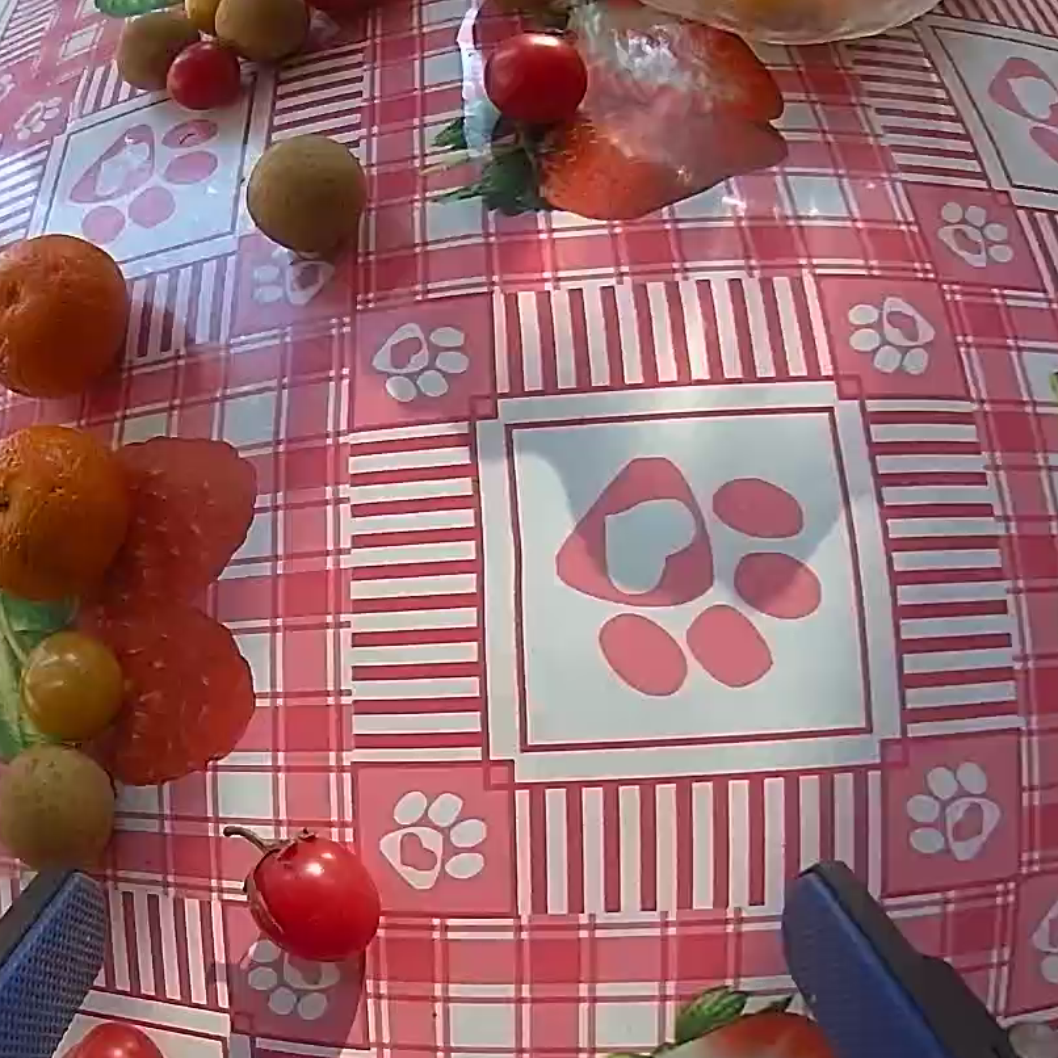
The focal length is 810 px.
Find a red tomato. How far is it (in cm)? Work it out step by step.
Position in the image: (314, 895)
Edges: (244, 891), (381, 904)
Size in the image = sqrt((381 - 244)**2 + (904 - 891)**2) = 138 px
Real size ~ 2.4 cm
Depth = focal length * real size / size in the image = 810 * 2.4 / 138 = 14.1 cm
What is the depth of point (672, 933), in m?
0.135
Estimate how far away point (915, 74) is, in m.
0.141
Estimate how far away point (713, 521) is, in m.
0.141
